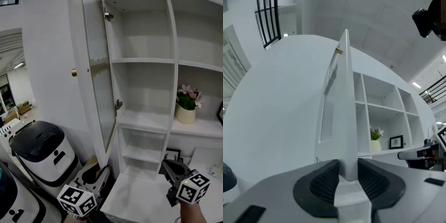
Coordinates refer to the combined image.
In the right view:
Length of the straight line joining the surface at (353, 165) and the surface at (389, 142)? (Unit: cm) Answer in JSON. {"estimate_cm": 77.1}
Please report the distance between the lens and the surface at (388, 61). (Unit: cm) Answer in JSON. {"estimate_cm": 357.8}
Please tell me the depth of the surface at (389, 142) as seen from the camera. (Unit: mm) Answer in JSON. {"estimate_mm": 617}
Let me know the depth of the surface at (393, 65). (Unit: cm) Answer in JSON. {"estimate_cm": 363.6}
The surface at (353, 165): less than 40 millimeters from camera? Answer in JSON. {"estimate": false}
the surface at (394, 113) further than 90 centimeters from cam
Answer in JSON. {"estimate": false}
